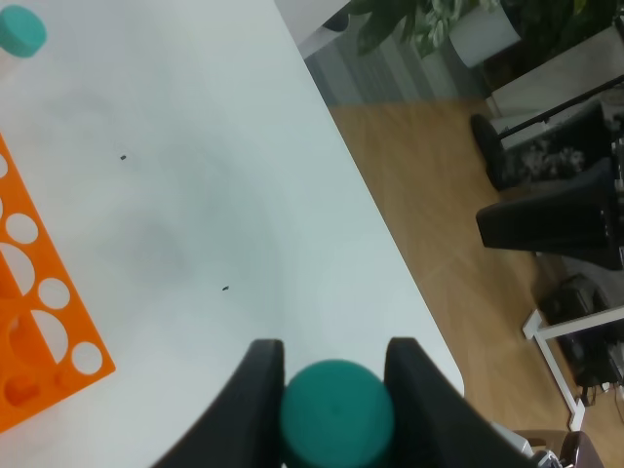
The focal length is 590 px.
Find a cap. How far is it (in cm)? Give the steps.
Pixel: (336, 417)
Edge pixels: (281, 413), (393, 413)
Apparent span = 393 - 281 = 112 px
Physical span ~ 1.9 cm
Distance from the camera = focal length * physical span / apparent span = 590 * 1.9 / 112 = 10.0 cm
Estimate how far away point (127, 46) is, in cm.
50.1
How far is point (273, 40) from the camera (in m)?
0.70
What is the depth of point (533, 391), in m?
2.68
